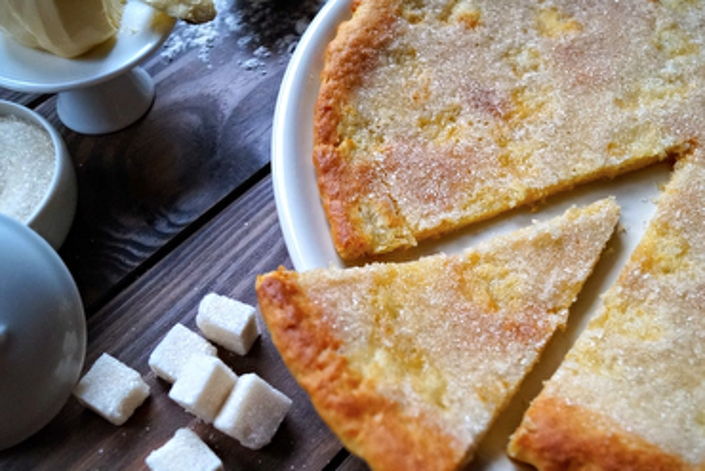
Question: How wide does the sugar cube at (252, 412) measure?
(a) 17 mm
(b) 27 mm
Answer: (a)

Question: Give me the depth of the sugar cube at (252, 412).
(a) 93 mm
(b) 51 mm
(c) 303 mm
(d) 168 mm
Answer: (c)

